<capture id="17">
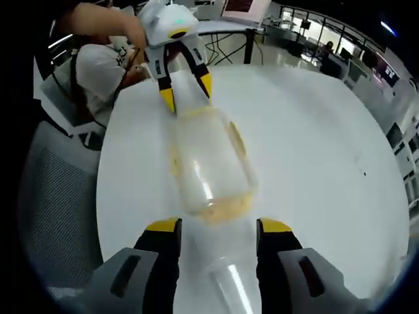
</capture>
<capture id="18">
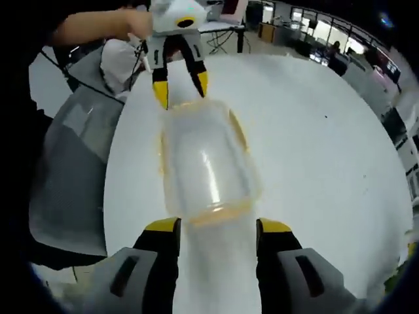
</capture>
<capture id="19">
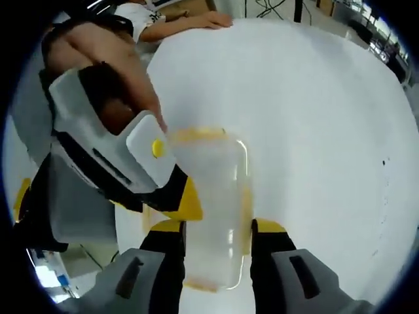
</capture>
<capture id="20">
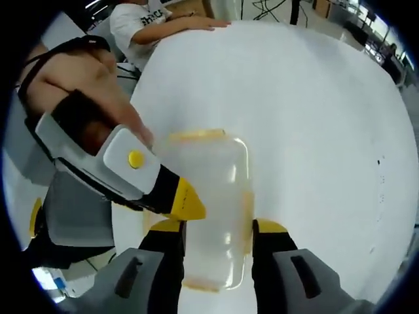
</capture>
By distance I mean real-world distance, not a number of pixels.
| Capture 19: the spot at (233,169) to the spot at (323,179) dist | 5.6 inches |
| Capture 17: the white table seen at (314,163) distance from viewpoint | 8.3 inches |
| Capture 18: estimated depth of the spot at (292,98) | 13.1 inches |
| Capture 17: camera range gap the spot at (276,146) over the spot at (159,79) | 1.7 inches |
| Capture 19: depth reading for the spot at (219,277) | 6.4 inches |
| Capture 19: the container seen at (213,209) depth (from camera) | 7.5 inches |
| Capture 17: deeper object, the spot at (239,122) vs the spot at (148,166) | The spot at (239,122) |
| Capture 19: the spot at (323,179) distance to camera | 6.3 inches |
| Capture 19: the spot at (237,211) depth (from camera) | 7.2 inches |
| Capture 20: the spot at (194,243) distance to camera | 7.3 inches |
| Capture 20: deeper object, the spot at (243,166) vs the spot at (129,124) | The spot at (243,166) |
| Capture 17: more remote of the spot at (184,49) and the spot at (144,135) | The spot at (144,135) |
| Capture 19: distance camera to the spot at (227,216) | 7.2 inches |
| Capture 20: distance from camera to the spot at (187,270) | 6.9 inches |
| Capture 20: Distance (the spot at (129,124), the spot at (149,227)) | 8.2 inches |
